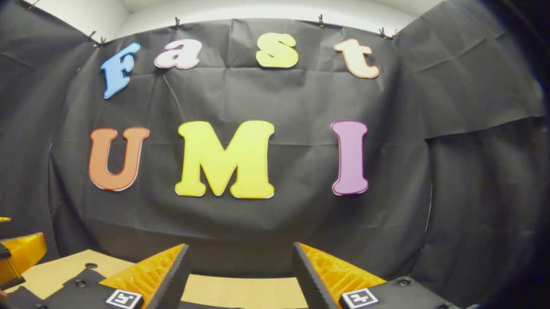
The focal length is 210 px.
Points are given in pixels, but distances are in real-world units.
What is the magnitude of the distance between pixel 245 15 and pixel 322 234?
4.452 feet

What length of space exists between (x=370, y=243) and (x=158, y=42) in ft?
4.806

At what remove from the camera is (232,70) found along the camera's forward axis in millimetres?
817

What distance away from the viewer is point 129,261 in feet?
1.899

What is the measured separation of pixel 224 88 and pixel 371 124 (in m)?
0.633

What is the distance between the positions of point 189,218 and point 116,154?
1.395ft

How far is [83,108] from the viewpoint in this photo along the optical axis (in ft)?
1.973

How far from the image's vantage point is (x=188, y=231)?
2.093 ft

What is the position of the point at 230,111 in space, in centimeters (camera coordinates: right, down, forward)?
(-16.8, -19.0, 75.5)

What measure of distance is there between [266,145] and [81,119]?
0.839 metres

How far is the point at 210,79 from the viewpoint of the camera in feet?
2.587

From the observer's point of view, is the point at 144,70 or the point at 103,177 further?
the point at 144,70

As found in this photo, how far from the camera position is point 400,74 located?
86.5 centimetres

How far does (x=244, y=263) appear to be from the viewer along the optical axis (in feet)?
2.107

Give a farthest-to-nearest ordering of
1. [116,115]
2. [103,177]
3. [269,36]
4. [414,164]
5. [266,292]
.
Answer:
[269,36] > [414,164] > [116,115] > [103,177] > [266,292]

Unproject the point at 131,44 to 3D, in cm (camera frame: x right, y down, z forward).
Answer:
(-72.9, -69.8, 74.6)

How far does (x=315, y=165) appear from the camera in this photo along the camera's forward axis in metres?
0.731

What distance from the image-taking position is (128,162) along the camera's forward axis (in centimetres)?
64.6

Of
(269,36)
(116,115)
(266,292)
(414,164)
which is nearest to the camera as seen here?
(266,292)

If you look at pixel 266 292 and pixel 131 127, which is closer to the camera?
pixel 266 292

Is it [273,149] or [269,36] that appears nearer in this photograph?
[273,149]

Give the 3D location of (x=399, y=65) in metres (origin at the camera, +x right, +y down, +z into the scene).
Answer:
(0.703, -0.544, 0.869)

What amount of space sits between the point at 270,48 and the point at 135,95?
67.4 cm
